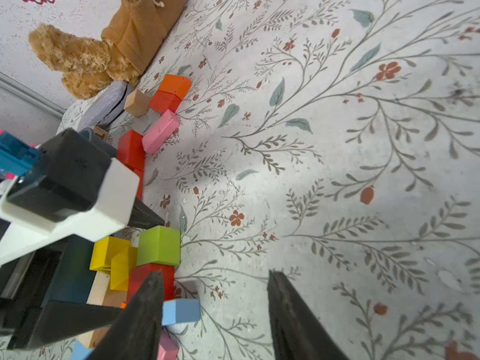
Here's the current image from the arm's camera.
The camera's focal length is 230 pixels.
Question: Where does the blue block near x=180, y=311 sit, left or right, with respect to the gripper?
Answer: left

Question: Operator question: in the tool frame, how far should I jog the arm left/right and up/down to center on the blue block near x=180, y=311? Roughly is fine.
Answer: left 3 centimetres and down 10 centimetres

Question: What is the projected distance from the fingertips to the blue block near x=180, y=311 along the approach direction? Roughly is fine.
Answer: 5 centimetres

